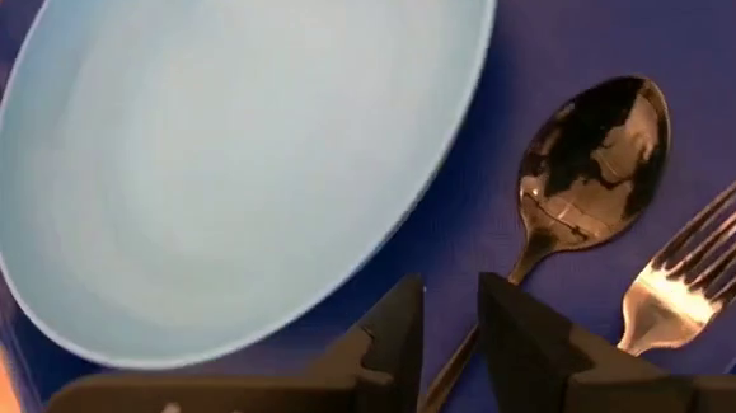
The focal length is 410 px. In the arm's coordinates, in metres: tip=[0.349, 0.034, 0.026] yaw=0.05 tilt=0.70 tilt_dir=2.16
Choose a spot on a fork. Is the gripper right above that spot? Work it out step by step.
Fork: pixel (690, 281)
Where the gripper would land: (478, 293)
Offset right in the image ≈ 0.062 m
Offset up in the image ≈ 0.002 m
Image right, in the arm's axes = (cos(yaw), sin(yaw)) = (cos(0.05), sin(0.05)) = (0.999, 0.050)
Image up, in the arm's axes = (-sin(yaw), cos(yaw)) = (-0.050, 0.999)
Move = offset right × image right + offset up × image up = 0.062 × (0.999, 0.050) + 0.002 × (-0.050, 0.999) = (0.062, 0.005) m
Goal = tip + move = (0.349, 0.034) + (0.062, 0.005) = (0.411, 0.039) m
Length of the move = √(0.062² + 0.005²) = 0.062 m
Lined up (within 0.02 m)? 0.062 ≥ 0.02, so no
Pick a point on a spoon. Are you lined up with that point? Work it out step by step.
Spoon: pixel (591, 165)
Where the gripper would land: (478, 293)
Offset right in the image ≈ 0.039 m
Offset up in the image ≈ 0.039 m
Image right, in the arm's axes = (cos(yaw), sin(yaw)) = (cos(0.05), sin(0.05)) = (0.999, 0.050)
Image up, in the arm's axes = (-sin(yaw), cos(yaw)) = (-0.050, 0.999)
Move = offset right × image right + offset up × image up = 0.039 × (0.999, 0.050) + 0.039 × (-0.050, 0.999) = (0.037, 0.041) m
Goal = tip + move = (0.349, 0.034) + (0.037, 0.041) = (0.386, 0.075) m
Length of the move = √(0.037² + 0.041²) = 0.055 m
Lined up (within 0.02 m)? 0.055 ≥ 0.02, so no
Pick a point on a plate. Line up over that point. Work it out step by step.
Plate: pixel (233, 116)
Where the gripper would land: (478, 293)
Offset right in the image ≈ -0.117 m
Offset up in the image ≈ 0.086 m
Image right, in the arm's axes = (cos(yaw), sin(yaw)) = (cos(0.05), sin(0.05)) = (0.999, 0.050)
Image up, in the arm's axes = (-sin(yaw), cos(yaw)) = (-0.050, 0.999)
Move = offset right × image right + offset up × image up = -0.117 × (0.999, 0.050) + 0.086 × (-0.050, 0.999) = (-0.121, 0.080) m
Goal = tip + move = (0.349, 0.034) + (-0.121, 0.080) = (0.228, 0.114) m
Length of the move = √((-0.121)² + 0.080²) = 0.145 m
Lined up to begin with (within 0.02 m)? 0.145 ≥ 0.02, so no
